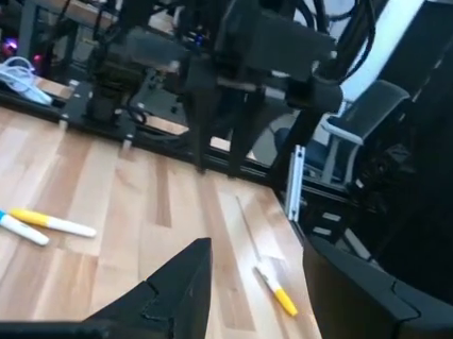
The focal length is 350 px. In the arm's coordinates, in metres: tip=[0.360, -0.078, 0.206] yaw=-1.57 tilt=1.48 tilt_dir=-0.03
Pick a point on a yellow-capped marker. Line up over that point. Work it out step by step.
Yellow-capped marker: at (275, 289)
Where the gripper would land: below the picture
Offset right in the picture ≈ 0.130 m
Offset up in the picture ≈ 0.261 m
Picture right, in the arm's axes = (cos(yaw), sin(yaw)) = (cos(-1.57), sin(-1.57)) = (0.001, -1.000)
Picture up, in the arm's axes = (-sin(yaw), cos(yaw)) = (1.000, 0.001)
Move = offset right × picture right + offset up × picture up = 0.130 × (0.001, -1.000) + 0.261 × (1.000, 0.001) = (0.261, -0.130) m
Goal = tip + move = (0.360, -0.078) + (0.261, -0.130) = (0.621, -0.208) m
Distance to move = √(0.261² + (-0.130)²) = 0.292 m
Already lined up (within 0.02 m)? 0.292 ≥ 0.02, so no
